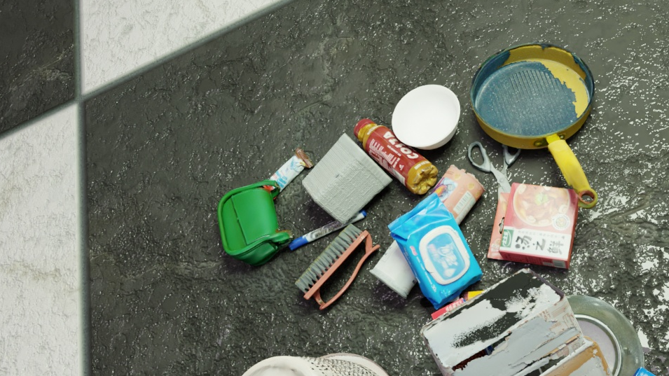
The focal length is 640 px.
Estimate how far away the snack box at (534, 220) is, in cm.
97.1
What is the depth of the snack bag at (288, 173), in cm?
117.0
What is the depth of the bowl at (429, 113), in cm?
108.8
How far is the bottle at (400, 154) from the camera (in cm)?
109.4
